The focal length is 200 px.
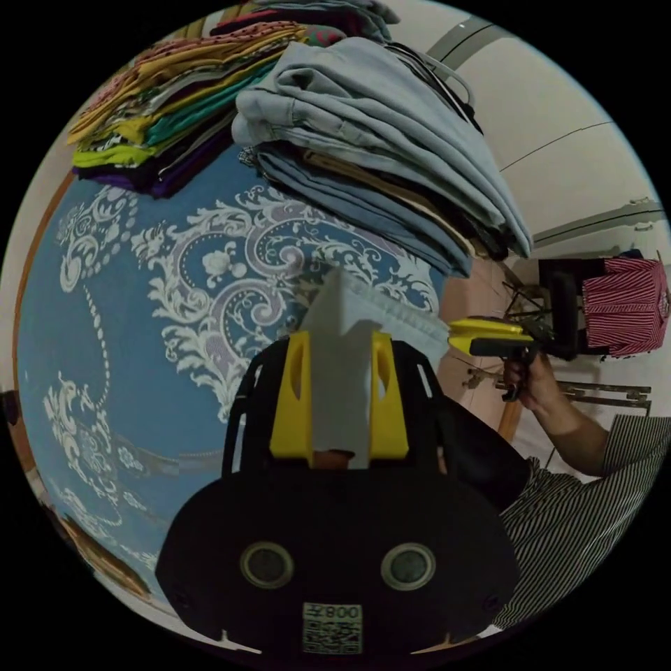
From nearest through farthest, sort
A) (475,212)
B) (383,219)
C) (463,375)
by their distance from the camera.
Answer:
(475,212)
(383,219)
(463,375)

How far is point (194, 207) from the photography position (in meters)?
0.236

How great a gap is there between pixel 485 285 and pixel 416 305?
1.676m

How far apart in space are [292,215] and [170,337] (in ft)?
0.933

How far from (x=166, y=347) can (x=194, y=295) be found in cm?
9.4

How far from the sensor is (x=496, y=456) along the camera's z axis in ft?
1.020

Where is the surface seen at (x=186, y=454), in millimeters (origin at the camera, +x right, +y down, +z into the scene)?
(-266, 193, 242)

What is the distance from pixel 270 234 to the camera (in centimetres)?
28.1

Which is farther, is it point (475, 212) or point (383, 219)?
point (383, 219)

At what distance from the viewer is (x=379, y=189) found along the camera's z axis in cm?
23.8

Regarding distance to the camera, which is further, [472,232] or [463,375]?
[463,375]

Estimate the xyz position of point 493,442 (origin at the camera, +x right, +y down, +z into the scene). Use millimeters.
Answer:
(362, 235, 340)

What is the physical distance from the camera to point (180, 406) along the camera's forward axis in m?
0.243

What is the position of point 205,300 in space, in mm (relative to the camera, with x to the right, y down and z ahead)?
(-206, -65, 254)

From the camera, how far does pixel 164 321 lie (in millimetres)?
232

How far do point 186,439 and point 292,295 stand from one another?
0.995 ft

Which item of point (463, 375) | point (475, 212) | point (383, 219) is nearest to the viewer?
point (475, 212)

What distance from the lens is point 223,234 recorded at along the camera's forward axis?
10.10 inches

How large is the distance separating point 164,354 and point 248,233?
23.6 cm

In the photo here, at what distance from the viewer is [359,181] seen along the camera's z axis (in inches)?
9.23

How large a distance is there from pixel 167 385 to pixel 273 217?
1.077ft

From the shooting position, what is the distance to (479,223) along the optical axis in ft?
0.724

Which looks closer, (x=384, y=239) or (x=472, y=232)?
(x=472, y=232)
